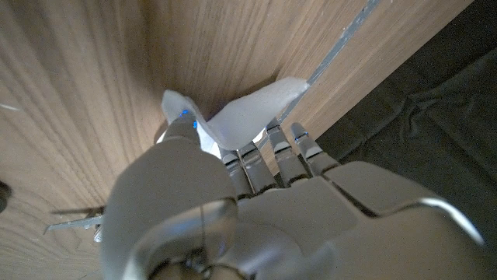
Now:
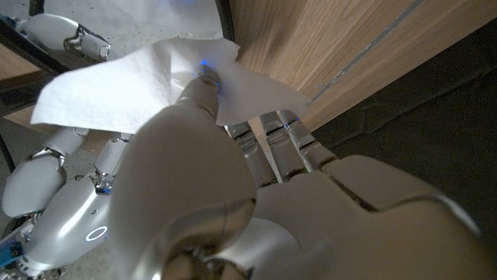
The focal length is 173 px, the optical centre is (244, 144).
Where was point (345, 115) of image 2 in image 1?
[279, 177]
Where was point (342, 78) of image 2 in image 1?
[261, 155]
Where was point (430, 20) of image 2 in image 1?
[314, 109]
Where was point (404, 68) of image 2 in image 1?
[312, 138]
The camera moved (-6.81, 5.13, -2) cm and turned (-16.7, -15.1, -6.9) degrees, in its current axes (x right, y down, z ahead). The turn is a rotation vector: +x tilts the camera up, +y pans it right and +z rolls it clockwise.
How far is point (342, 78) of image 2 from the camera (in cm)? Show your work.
Match in image 1: (261, 155)
Lens distortion: small, but non-square pixels can throw off triangulation
Depth ≈ 35.0 cm
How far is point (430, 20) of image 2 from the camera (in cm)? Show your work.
Match in image 1: (314, 109)
Lens distortion: small, but non-square pixels can throw off triangulation
Depth ≈ 25.1 cm
